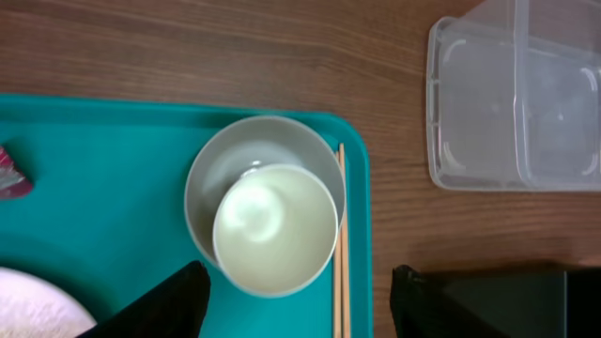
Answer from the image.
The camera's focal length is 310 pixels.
- What is the fingertip distance to the grey bowl located at 216,169? Spell it out.
- Fifteen centimetres
- The teal tray located at 94,188: nearer than 9 centimetres to the end effector's fingertips?
- No
